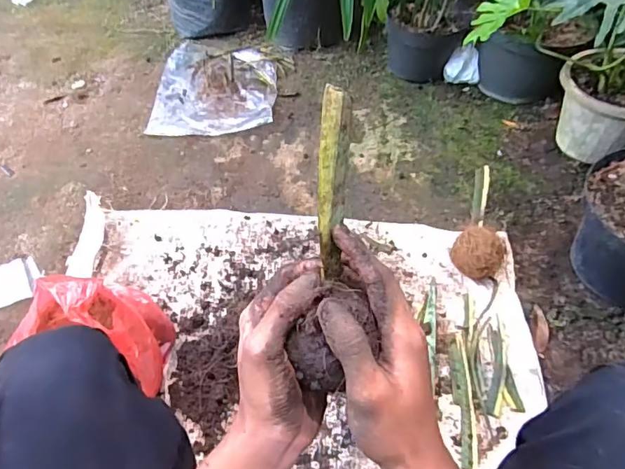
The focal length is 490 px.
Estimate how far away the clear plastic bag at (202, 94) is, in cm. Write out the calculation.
Edges: (156, 90), (277, 89)
Actual size ≈ 34.1 cm
Size in pixels = √((277 − 156)² + (90 − 89)²) = 121 px
Depth = focal length × actual size ÷ size in pixels = 490 × 34.1 ÷ 121 = 138.1 cm
